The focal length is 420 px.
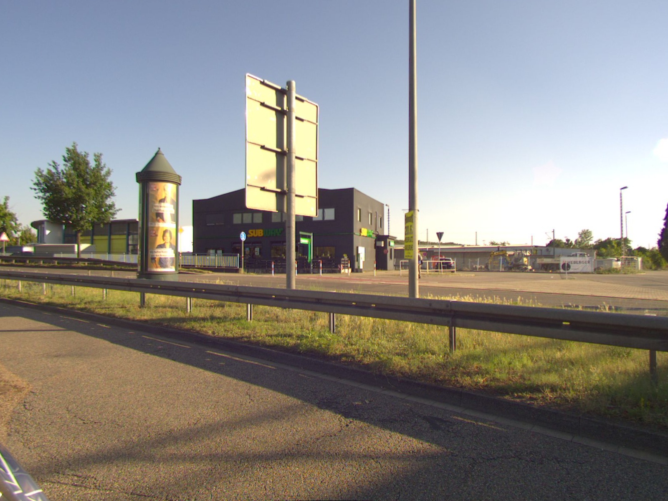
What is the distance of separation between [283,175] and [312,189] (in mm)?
1131

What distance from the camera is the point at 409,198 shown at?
820 cm

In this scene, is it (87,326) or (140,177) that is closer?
(87,326)

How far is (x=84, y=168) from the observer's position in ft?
112

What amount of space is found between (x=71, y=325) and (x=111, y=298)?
249cm

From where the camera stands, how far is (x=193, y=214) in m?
43.4

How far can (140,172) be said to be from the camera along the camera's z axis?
16.1m

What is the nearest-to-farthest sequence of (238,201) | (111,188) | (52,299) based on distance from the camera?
(52,299), (111,188), (238,201)

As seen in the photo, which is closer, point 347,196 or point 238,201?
point 347,196

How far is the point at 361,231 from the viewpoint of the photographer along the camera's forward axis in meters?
38.5

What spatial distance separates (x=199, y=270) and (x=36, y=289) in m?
17.0

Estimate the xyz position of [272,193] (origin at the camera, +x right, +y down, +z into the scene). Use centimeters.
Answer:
(-149, -133, 1005)

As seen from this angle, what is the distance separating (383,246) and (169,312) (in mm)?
35530

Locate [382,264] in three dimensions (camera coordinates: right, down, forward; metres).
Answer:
(5.05, 1.37, 43.52)

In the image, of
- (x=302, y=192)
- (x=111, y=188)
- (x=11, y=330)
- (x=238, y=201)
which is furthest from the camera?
(x=238, y=201)

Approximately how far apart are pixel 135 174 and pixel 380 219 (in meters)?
32.3

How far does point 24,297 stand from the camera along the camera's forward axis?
514 inches

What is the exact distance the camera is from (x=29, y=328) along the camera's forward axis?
27.6ft

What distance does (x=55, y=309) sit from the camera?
10.5 meters

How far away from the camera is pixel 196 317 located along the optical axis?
328 inches

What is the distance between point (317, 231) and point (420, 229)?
30.0 metres

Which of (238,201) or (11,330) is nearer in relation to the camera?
(11,330)

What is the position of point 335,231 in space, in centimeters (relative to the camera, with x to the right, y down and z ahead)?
(15, -169, 3746)
